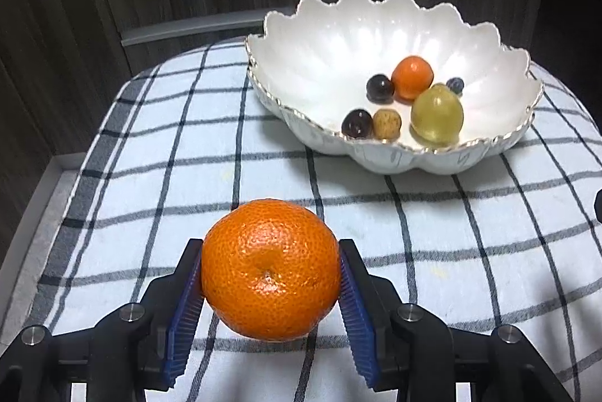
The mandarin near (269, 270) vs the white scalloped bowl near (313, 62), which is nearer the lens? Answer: The mandarin
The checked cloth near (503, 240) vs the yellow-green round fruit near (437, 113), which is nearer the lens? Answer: The checked cloth
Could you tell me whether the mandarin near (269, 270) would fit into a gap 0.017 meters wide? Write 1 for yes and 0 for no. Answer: 0
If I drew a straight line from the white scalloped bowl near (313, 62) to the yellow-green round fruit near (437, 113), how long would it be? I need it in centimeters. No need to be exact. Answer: About 16 centimeters
